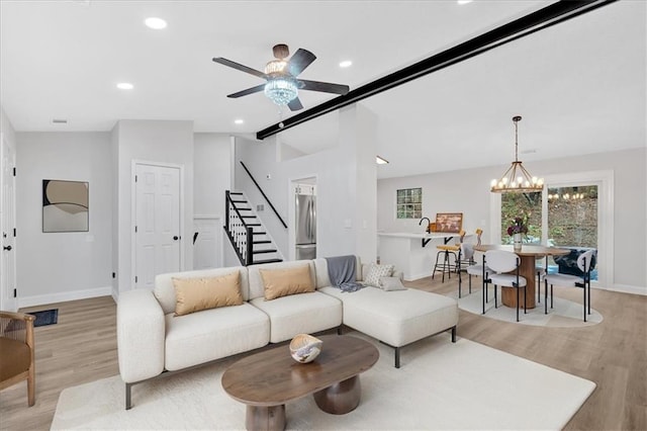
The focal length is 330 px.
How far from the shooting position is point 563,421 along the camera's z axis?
7.31ft

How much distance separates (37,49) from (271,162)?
467cm

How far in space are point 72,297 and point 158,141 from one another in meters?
2.86

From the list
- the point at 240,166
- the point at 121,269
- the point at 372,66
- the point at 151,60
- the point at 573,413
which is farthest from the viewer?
the point at 240,166

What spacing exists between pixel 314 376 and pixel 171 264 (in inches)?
163

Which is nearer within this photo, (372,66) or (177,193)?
(372,66)

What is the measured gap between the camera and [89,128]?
5.32 meters

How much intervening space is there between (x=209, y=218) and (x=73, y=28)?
16.8 ft

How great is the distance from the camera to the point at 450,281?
6551 mm

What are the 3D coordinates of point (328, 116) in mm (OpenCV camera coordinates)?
(81, -1750, 5879)

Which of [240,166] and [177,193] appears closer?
[177,193]

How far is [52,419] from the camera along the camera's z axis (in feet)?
7.45

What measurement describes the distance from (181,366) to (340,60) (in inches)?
127

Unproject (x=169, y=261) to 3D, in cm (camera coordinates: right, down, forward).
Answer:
(-253, 76, 544)

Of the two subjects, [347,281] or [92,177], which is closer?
[347,281]

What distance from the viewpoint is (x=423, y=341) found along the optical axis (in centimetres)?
359

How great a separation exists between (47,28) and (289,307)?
298 centimetres

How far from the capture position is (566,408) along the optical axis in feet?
7.79

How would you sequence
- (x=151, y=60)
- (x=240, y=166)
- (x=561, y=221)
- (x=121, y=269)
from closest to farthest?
(x=151, y=60)
(x=121, y=269)
(x=561, y=221)
(x=240, y=166)

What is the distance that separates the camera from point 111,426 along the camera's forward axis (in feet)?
7.22

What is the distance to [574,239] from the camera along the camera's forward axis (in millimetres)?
6281

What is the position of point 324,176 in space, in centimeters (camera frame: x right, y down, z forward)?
(1, -67, 571)

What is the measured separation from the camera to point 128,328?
241 cm
